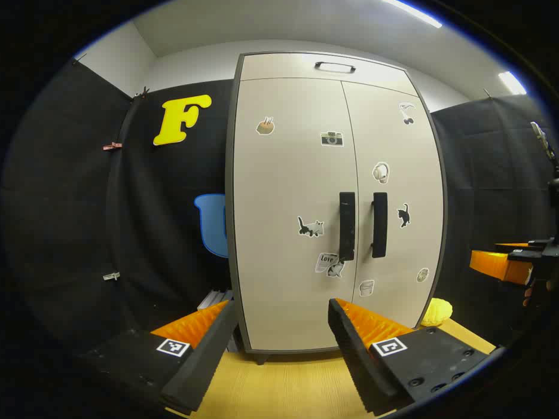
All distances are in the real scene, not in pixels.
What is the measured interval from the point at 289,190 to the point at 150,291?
2.996 feet

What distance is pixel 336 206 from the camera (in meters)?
0.369

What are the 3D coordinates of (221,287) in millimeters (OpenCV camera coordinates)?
(-267, 403, 781)

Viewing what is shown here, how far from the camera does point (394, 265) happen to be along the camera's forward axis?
36.9 cm

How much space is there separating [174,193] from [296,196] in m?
0.630

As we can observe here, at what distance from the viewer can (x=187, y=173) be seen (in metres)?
0.761

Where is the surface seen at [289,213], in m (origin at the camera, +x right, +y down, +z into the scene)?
(0.020, 0.008, 0.371)

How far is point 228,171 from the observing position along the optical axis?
370mm

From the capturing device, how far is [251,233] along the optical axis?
374 mm

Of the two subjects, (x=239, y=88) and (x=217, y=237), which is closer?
(x=239, y=88)

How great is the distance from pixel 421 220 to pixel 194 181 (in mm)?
830

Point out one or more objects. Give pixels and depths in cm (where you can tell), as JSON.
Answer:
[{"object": "beige double-door shoe cabinet", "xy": [289, 235], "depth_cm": 37.3}, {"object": "wooden table", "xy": [289, 384]}]

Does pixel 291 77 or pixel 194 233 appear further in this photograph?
pixel 194 233

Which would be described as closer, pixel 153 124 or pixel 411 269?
pixel 411 269

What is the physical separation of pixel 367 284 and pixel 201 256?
68.1cm

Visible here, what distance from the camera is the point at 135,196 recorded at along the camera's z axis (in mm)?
707

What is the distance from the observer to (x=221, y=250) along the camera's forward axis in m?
0.768

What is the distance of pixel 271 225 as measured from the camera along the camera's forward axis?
1.222 ft
